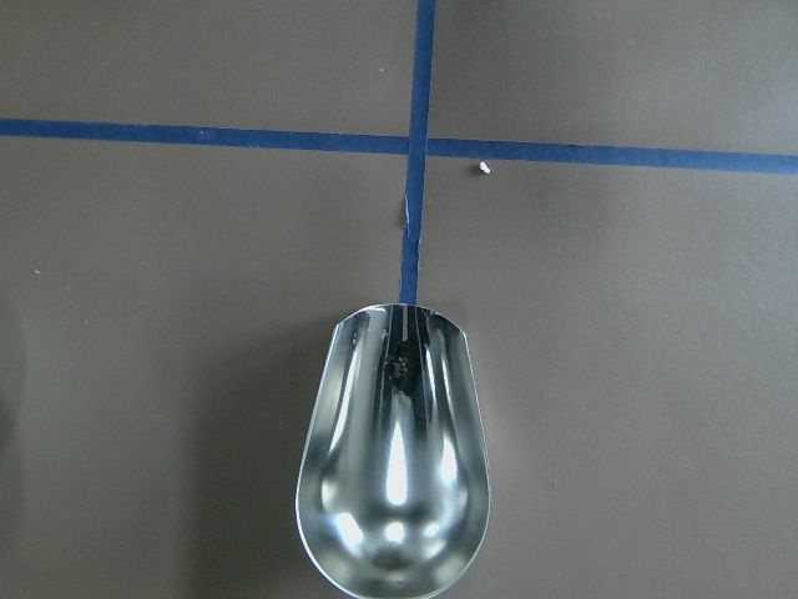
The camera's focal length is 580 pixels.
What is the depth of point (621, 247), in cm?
32.1
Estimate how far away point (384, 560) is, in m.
0.299
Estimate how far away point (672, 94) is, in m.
0.318
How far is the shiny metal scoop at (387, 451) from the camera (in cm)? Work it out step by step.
Actual span ≈ 9.4 cm
Edges: (304, 451), (484, 451)
Span in pixels = 484 - 304 = 180 px
Distance = focal length × actual span / span in pixels = 580 × 9.4 / 180 = 30.3 cm
